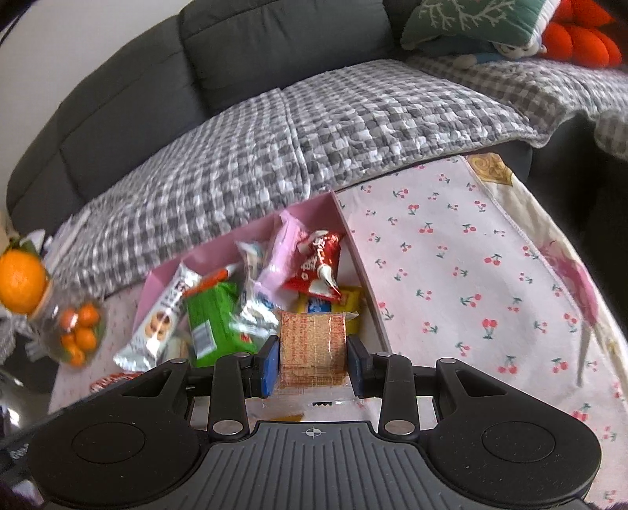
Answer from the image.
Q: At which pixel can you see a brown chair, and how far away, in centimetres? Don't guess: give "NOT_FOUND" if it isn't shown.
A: NOT_FOUND
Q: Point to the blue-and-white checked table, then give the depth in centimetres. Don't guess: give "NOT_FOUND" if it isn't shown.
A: NOT_FOUND
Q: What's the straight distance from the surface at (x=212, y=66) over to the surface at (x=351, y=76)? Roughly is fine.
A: About 38 centimeters
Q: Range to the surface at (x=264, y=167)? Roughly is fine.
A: About 35 centimeters
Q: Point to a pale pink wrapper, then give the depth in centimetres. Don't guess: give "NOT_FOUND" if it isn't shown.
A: (x=281, y=251), 26 centimeters
